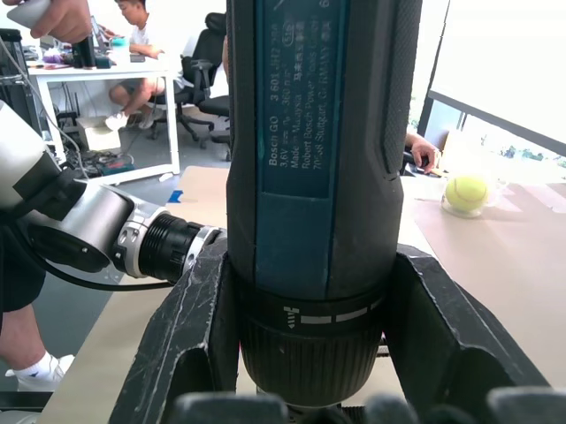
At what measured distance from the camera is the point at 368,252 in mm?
68

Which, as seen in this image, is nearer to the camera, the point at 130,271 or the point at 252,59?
the point at 252,59

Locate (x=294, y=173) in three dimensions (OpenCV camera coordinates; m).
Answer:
(0.002, -0.006, 0.063)

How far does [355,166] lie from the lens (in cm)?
6.2

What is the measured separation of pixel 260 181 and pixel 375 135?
0.022 meters

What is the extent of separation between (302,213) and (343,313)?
0.024 meters

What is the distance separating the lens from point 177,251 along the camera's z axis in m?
0.275

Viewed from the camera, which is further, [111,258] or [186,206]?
[186,206]

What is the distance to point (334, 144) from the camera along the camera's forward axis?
0.061 m

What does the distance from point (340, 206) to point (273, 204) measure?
0.041 ft

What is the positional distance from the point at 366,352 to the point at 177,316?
46mm

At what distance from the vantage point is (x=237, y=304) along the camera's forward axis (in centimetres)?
8.2

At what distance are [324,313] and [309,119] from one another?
0.126ft

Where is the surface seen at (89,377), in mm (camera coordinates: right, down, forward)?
(-160, 142, 285)

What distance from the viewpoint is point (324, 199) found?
0.063 metres

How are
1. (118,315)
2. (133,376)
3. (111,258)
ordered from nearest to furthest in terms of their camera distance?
1. (133,376)
2. (111,258)
3. (118,315)

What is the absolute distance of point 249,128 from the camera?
63 mm

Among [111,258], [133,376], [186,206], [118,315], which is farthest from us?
[186,206]

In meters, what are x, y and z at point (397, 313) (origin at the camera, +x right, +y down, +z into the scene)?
(0.026, 0.024, 0.078)

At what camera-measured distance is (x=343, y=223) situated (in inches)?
2.54

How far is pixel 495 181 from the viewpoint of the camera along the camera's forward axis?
0.536 meters
